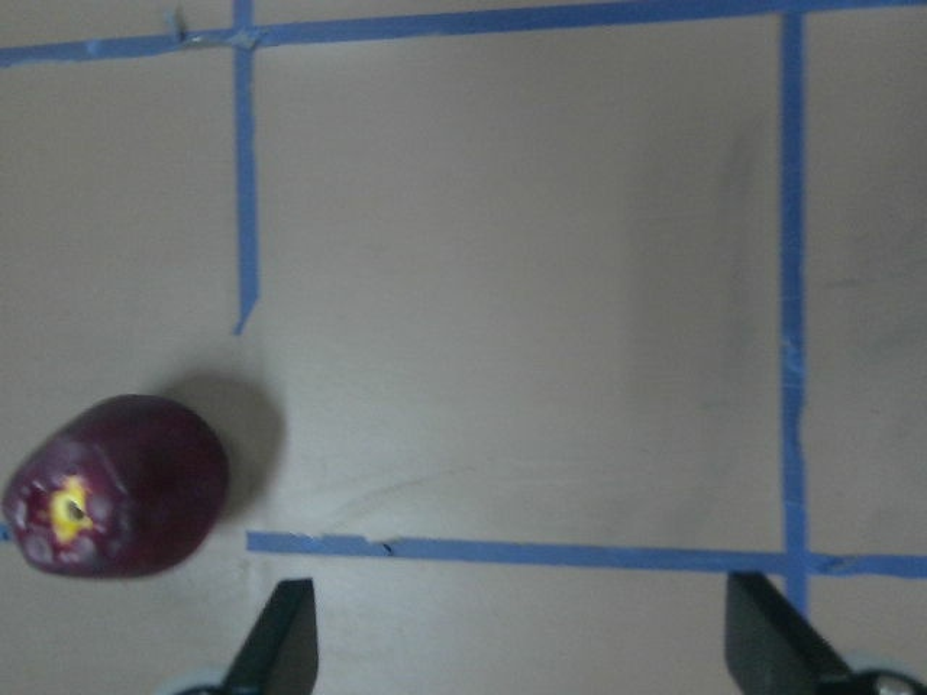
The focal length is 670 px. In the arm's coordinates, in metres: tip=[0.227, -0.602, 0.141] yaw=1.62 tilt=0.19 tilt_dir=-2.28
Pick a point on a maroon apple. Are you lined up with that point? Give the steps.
Maroon apple: at (120, 495)
Going straight down, the gripper lands at: (538, 481)
Error right in the picture ≈ -0.159 m
Error up in the picture ≈ 0.006 m, after correcting for the viewing angle (in raw pixels, the point is below the landing spot)
Picture right, in the arm's axes = (cos(yaw), sin(yaw)) = (cos(1.62), sin(1.62)) = (-0.049, 0.999)
Picture up, in the arm's axes = (-sin(yaw), cos(yaw)) = (-0.999, -0.049)
Move = error right × picture right + error up × picture up = -0.159 × (-0.049, 0.999) + 0.006 × (-0.999, -0.049) = (0.002, -0.159) m
New position = tip + move = (0.227, -0.602) + (0.002, -0.159) = (0.229, -0.761) m
Distance to move = √(0.002² + (-0.159)²) = 0.159 m
Lined up (within 0.02 m)? 0.159 ≥ 0.02, so no
